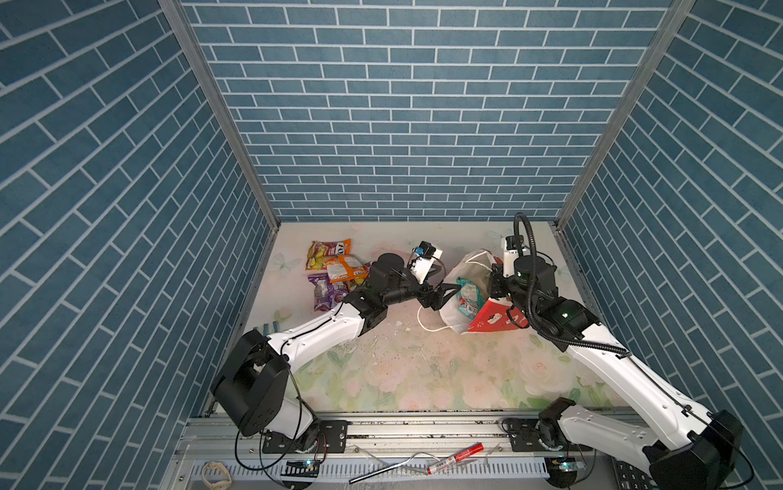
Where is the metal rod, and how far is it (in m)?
(391, 468), 0.700 m
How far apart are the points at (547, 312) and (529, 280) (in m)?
0.066
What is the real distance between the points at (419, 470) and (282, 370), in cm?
49.6
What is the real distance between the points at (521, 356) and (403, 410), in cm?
37.8
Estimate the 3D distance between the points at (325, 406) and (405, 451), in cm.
23.7
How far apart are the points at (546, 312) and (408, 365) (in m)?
0.467
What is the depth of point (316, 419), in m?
0.653
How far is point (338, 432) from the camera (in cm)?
75.2
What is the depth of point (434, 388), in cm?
83.6
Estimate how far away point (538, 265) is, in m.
0.556
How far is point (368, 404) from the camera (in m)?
0.809
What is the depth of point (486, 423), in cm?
78.5
